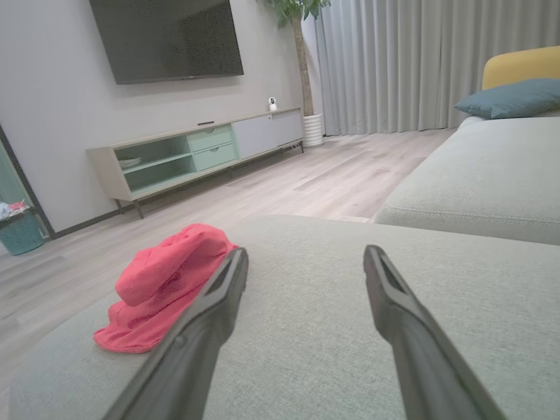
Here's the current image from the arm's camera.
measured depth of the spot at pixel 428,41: 3.079 m
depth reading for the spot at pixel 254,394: 0.218 m
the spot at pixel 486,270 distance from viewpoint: 0.287 m
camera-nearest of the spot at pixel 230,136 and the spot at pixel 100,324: the spot at pixel 100,324
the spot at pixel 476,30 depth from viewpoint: 2.785 m
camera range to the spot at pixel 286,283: 0.344 m
